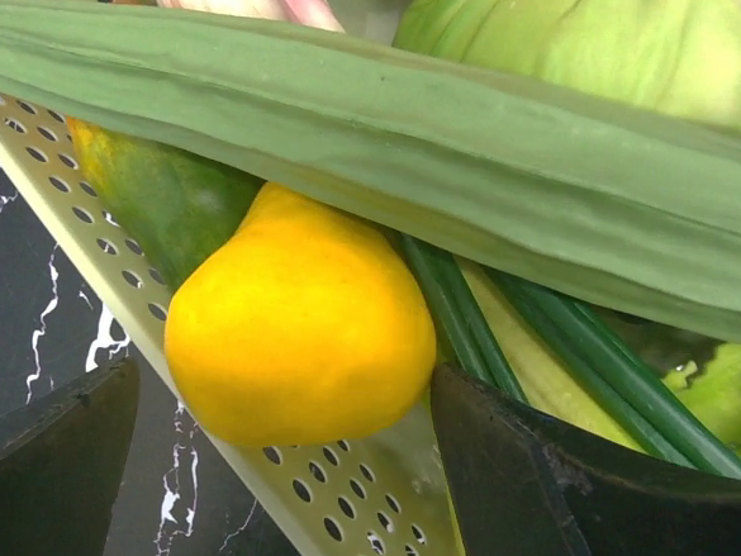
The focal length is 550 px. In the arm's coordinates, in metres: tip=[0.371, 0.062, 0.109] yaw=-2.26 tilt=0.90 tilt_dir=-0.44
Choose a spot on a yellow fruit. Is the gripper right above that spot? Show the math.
Yellow fruit: pixel (302, 328)
Spot straight below the gripper: (281, 374)
Offset right in the image ≈ 0.013 m
Offset up in the image ≈ 0.014 m
Image right, in the arm's axes = (cos(yaw), sin(yaw)) = (cos(-2.26), sin(-2.26)) = (-0.636, -0.772)
Image up, in the arm's axes = (-sin(yaw), cos(yaw)) = (0.772, -0.636)
Move = offset right × image right + offset up × image up = 0.013 × (-0.636, -0.772) + 0.014 × (0.772, -0.636) = (0.003, -0.019) m
Target = tip + move = (0.371, 0.062) + (0.003, -0.019) = (0.374, 0.043) m
Length of the move = √(0.003² + (-0.019)²) = 0.019 m
Lined up (within 0.02 m)? 0.019 < 0.02, so yes
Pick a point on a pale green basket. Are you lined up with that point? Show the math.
Pale green basket: pixel (350, 494)
Spot straight below the gripper: (281, 374)
Offset right in the image ≈ 0.010 m
Offset up in the image ≈ -0.048 m
Image right, in the arm's axes = (cos(yaw), sin(yaw)) = (cos(-2.26), sin(-2.26)) = (-0.636, -0.772)
Image up, in the arm's axes = (-sin(yaw), cos(yaw)) = (0.772, -0.636)
Move = offset right × image right + offset up × image up = 0.010 × (-0.636, -0.772) + (-0.048) × (0.772, -0.636) = (-0.043, 0.023) m
Target = tip + move = (0.371, 0.062) + (-0.043, 0.023) = (0.328, 0.085) m
Length of the move = √((-0.043)² + 0.023²) = 0.049 m
Lined up (within 0.02 m)? 0.049 ≥ 0.02, so no
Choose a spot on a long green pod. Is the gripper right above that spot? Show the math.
Long green pod: pixel (668, 221)
Spot straight below the gripper: (281, 374)
Offset right in the image ≈ 0.081 m
Offset up in the image ≈ 0.035 m
Image right, in the arm's axes = (cos(yaw), sin(yaw)) = (cos(-2.26), sin(-2.26)) = (-0.636, -0.772)
Image up, in the arm's axes = (-sin(yaw), cos(yaw)) = (0.772, -0.636)
Move = offset right × image right + offset up × image up = 0.081 × (-0.636, -0.772) + 0.035 × (0.772, -0.636) = (-0.024, -0.085) m
Target = tip + move = (0.371, 0.062) + (-0.024, -0.085) = (0.347, -0.023) m
Length of the move = √((-0.024)² + (-0.085)²) = 0.088 m
Lined up (within 0.02 m)? 0.088 ≥ 0.02, so no
